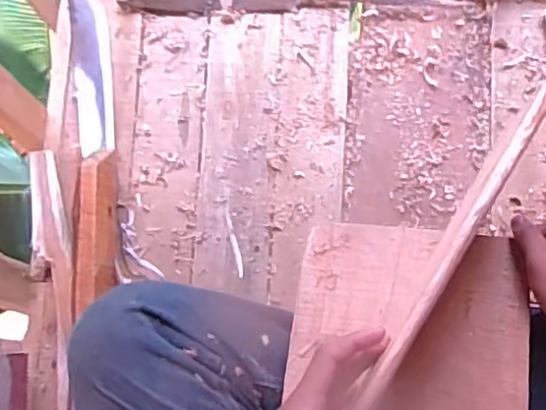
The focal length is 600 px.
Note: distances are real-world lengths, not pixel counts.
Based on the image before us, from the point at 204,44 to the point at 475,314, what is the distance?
0.513 metres

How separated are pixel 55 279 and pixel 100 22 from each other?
336mm

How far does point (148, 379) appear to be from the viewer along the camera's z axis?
0.474 m

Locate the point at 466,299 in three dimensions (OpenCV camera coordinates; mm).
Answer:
(169, 82, 500)

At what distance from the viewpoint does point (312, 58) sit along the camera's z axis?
0.806 meters

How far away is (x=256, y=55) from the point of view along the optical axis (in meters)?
0.817

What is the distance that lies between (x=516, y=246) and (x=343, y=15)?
1.420 feet

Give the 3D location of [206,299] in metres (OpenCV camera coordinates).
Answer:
(-0.054, 0.083, 0.528)

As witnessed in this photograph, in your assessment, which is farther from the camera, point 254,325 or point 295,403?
point 254,325

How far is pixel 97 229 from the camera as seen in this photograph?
69.2 centimetres

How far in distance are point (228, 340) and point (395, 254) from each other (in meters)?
0.161

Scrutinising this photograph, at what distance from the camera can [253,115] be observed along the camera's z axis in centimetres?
79.2

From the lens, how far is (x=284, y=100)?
79.4 cm

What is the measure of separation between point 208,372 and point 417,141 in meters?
0.416

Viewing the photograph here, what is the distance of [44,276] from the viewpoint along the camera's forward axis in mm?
760

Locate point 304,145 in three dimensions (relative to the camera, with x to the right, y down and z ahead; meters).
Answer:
(0.045, -0.070, 0.772)

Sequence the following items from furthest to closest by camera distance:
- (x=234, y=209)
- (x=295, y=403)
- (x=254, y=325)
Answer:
(x=234, y=209) > (x=254, y=325) > (x=295, y=403)

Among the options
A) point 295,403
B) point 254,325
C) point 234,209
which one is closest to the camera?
point 295,403

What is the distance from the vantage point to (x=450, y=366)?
0.479 meters

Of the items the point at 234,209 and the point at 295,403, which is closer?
the point at 295,403

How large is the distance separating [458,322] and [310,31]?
46.5 cm

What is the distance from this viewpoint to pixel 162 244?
0.762 meters
